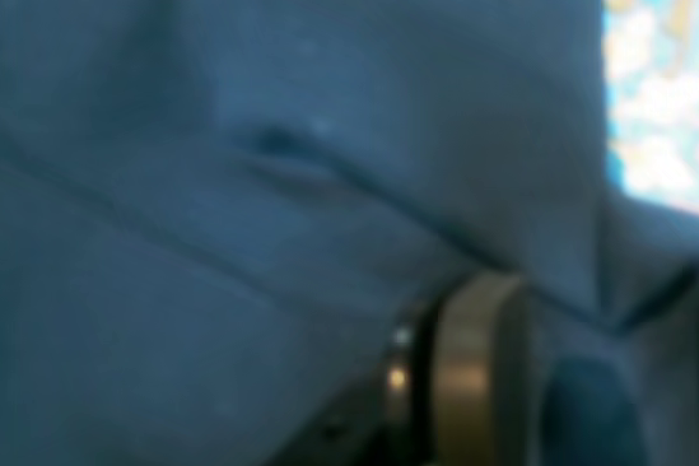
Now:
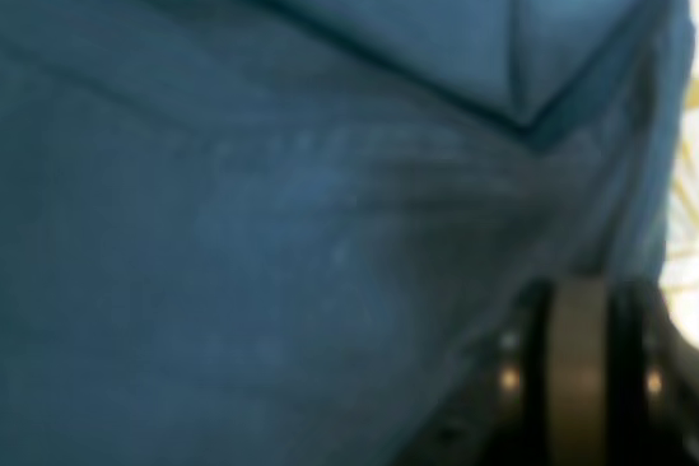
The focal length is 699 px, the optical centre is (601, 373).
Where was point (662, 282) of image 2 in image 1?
out of view
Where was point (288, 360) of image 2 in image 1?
out of view
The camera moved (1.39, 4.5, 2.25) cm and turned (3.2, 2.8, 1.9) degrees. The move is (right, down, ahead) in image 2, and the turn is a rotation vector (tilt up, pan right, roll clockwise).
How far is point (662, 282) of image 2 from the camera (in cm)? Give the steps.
In image 1: out of view, so can't triangulate
Depth ≈ 12.0 cm
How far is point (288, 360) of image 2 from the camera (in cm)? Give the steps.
In image 1: out of view, so can't triangulate
Depth ≈ 12.0 cm
